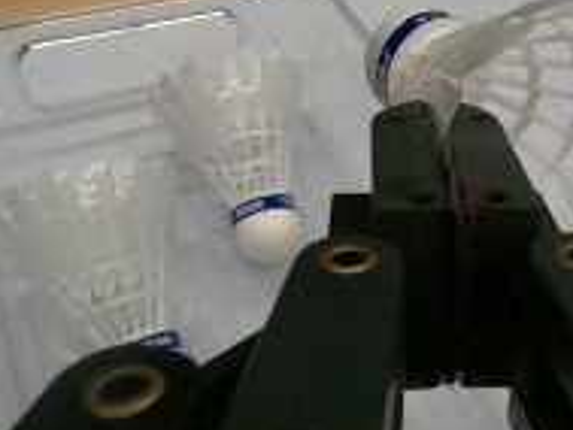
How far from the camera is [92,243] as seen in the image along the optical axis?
0.217m

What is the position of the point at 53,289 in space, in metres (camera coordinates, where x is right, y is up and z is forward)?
(-0.072, -0.023, 0.221)

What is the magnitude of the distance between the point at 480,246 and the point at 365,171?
0.734 feet

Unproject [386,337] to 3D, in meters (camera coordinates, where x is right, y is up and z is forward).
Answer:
(0.010, -0.012, 0.065)

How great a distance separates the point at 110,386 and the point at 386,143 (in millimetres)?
58

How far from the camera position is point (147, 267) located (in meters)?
0.222

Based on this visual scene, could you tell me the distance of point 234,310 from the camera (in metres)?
0.259

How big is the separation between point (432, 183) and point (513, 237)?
0.014 m

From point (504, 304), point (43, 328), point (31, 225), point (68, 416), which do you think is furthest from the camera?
point (43, 328)

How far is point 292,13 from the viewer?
0.290 meters

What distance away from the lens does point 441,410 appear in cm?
23.4

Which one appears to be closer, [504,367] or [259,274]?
[504,367]

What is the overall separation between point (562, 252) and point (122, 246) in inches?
6.60

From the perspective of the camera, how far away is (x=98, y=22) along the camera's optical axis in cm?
25.3

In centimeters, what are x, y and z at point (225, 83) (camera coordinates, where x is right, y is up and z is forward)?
(-2.2, 5.0, 25.6)

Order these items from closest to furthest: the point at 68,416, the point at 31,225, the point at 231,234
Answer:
the point at 68,416, the point at 31,225, the point at 231,234

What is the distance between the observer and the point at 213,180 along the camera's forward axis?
0.861ft

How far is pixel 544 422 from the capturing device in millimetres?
73

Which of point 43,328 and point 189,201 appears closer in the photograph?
point 43,328

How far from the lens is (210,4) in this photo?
0.267 m

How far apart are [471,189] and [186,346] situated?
0.595 feet

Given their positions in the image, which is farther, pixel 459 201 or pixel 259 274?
pixel 259 274
